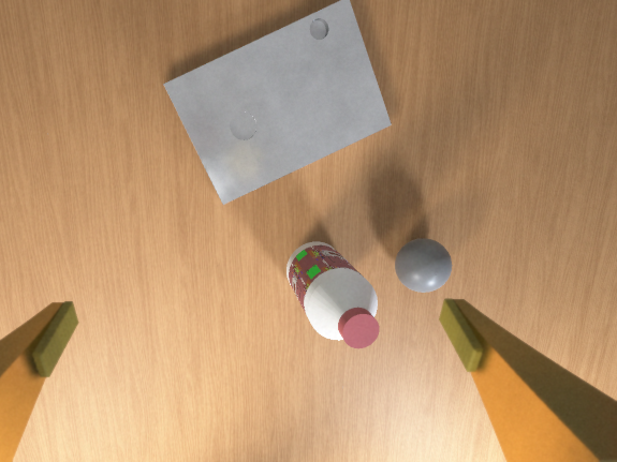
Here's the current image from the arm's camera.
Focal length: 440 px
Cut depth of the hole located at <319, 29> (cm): 1.0cm
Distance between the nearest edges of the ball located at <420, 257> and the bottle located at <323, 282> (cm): 5.2cm
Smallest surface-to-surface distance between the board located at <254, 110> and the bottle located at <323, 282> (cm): 7.9cm
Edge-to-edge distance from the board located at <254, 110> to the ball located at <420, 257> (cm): 12.1cm
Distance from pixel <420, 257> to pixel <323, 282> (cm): 13.2cm
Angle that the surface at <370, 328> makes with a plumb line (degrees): 90 degrees
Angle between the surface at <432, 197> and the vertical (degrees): 90 degrees
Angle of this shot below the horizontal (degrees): 71 degrees
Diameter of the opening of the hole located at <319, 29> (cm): 1.8cm
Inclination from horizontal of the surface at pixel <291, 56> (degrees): 0 degrees
